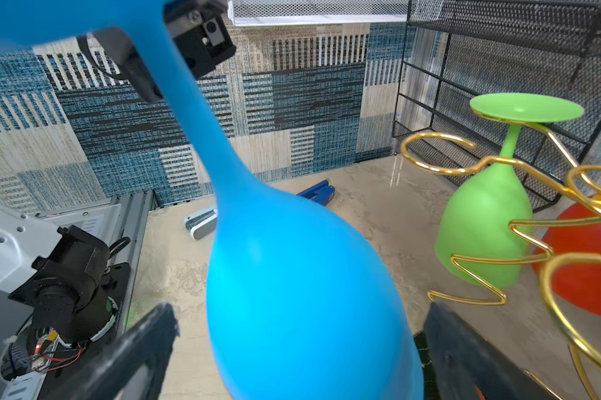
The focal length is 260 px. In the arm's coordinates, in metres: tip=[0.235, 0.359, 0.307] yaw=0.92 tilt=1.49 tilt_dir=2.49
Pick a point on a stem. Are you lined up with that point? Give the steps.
Stem: at (231, 178)
Spot straight below the gripper: below the picture
Offset right in the picture ≈ -0.020 m
Offset up in the picture ≈ 0.011 m
Picture right, in the arm's axes = (cos(yaw), sin(yaw)) = (cos(0.92), sin(0.92)) = (0.606, 0.796)
Picture up, in the arm's axes = (-sin(yaw), cos(yaw)) = (-0.796, 0.606)
Move = offset right · picture right + offset up · picture up = -0.020 · (0.606, 0.796) + 0.011 · (-0.796, 0.606) = (-0.021, -0.009) m
Goal = tip + move = (0.235, 0.359) + (-0.021, -0.009) = (0.214, 0.350) m
Length of the move = √((-0.021)² + (-0.009)²) = 0.023 m
Lined up (within 0.02 m)? 0.023 ≥ 0.02, so no
